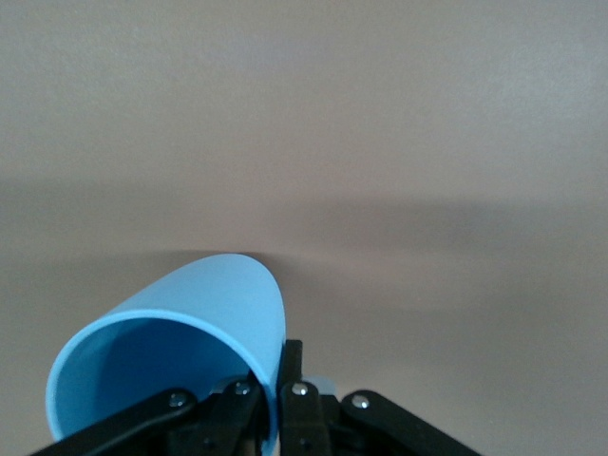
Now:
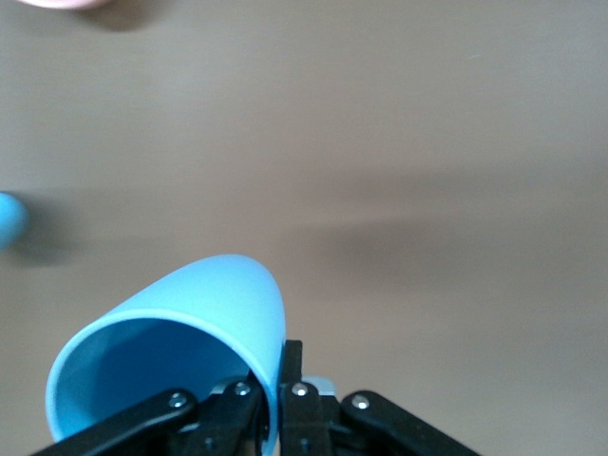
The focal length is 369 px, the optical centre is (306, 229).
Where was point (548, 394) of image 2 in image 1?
out of view
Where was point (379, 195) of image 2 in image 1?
[179, 223]
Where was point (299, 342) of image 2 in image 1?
on the gripper
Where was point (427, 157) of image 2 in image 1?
[269, 164]
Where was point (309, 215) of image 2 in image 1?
[50, 245]
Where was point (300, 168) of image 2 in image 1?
[30, 157]
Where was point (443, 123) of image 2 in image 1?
[298, 103]
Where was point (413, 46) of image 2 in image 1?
out of view
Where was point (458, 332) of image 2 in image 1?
out of view
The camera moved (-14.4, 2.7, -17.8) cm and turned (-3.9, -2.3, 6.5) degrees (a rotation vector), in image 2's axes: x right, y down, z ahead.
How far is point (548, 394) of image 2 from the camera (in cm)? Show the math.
Match in image 1: out of view, so can't triangulate
Depth ≈ 47.8 cm
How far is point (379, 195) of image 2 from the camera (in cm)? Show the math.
Match in image 1: (179, 223)
Lens distortion: small
Corrected for the turn = (179, 223) rotated by (3.9, 2.3, -6.5) degrees = (194, 212)
Shift in x = 194 - 379 = -185 px
Pixels from centre = 194 - 306 = -112 px
Depth = (focal length · move right - pixels from centre · move ahead) / shift = (369 · (-14.4) - (-112) · (-17.8)) / (-185) = (-5313.6 - 1993.6) / (-185) = -7307.2 / (-185) = 39.5 cm
